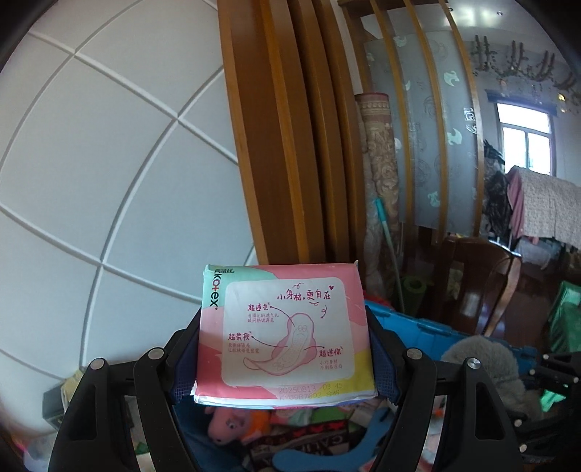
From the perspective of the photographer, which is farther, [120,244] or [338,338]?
[120,244]

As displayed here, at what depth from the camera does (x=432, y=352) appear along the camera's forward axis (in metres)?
0.299

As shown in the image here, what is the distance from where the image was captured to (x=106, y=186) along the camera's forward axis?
0.397m

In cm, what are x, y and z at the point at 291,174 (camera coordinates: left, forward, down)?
(-1.5, 61.2, -21.0)

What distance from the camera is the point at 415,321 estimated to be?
1.046ft

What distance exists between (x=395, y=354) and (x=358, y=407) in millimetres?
455

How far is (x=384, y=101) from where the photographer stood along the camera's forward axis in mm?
794

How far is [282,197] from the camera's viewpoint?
63.2 cm

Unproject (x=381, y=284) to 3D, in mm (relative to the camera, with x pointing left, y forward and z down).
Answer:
(-513, 1123, 198)

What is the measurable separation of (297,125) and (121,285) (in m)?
0.643

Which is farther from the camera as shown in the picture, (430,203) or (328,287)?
(430,203)

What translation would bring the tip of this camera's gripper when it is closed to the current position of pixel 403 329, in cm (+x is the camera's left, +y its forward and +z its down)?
(-20.6, 20.6, 10.8)

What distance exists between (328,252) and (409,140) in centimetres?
82.1

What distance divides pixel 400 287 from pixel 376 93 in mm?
1003

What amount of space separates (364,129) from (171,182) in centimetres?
83.0

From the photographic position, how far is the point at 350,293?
0.099 meters

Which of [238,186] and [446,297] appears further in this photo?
[446,297]

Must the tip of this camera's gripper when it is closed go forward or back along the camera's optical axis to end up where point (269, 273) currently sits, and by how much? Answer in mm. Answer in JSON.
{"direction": "back", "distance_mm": 27}

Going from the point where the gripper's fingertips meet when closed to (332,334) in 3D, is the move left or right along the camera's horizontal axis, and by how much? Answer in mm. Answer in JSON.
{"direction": "right", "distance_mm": 20}

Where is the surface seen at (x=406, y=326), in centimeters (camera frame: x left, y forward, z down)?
(-20.8, 33.1, 13.6)

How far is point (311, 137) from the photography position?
594mm

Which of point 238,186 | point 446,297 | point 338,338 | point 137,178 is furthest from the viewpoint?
point 446,297

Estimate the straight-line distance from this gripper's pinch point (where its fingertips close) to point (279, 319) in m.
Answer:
0.040

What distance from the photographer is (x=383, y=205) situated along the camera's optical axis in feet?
3.215

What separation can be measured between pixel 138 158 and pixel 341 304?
578 mm

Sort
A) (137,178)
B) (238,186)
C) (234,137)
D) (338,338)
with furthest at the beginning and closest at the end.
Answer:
(238,186), (234,137), (137,178), (338,338)

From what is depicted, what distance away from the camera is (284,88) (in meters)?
0.498
